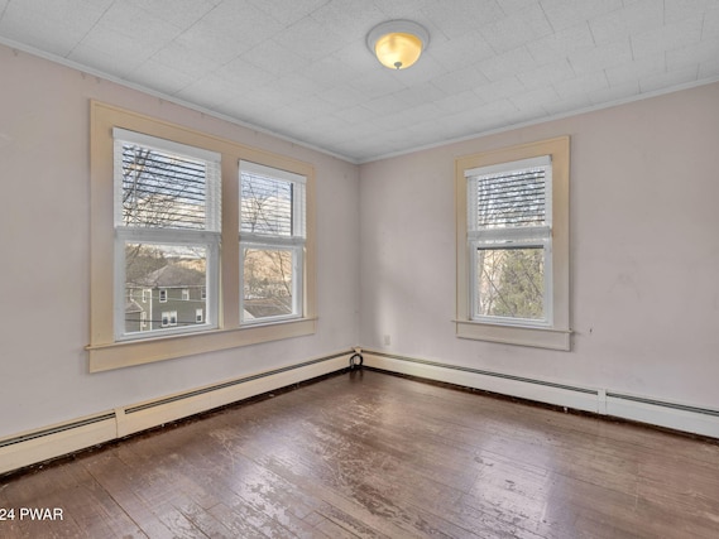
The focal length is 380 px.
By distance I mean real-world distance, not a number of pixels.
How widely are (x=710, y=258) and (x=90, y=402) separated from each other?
4.58m

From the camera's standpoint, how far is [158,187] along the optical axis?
3149mm

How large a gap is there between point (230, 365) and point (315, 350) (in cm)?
106

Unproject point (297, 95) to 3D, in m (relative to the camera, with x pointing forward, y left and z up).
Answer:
(3.11, 0.49, 1.40)

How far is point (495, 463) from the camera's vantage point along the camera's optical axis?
97.0 inches

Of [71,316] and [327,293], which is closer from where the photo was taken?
[71,316]

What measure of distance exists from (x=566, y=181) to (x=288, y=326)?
3.04 meters

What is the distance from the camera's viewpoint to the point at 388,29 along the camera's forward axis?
2.18 metres

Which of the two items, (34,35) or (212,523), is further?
(34,35)

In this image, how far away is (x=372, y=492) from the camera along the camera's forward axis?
7.13 feet

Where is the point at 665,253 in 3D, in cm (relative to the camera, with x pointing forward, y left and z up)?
(292, -239, 13)

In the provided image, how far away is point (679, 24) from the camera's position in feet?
6.99

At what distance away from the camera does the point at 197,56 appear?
2.55 meters

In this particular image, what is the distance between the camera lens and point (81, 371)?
8.94ft

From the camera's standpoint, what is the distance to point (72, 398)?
268cm

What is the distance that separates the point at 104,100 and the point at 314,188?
2.06 m

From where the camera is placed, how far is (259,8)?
2.07m

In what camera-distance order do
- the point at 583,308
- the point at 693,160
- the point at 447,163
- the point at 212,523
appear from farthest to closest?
1. the point at 447,163
2. the point at 583,308
3. the point at 693,160
4. the point at 212,523

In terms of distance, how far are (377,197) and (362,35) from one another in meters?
2.56

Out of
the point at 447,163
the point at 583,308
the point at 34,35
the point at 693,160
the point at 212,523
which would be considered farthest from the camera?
the point at 447,163

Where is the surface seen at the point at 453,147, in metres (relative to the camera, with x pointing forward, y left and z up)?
(4.12, -1.01, 1.32)

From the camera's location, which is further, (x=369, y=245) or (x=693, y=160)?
(x=369, y=245)

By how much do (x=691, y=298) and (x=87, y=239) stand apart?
442 centimetres
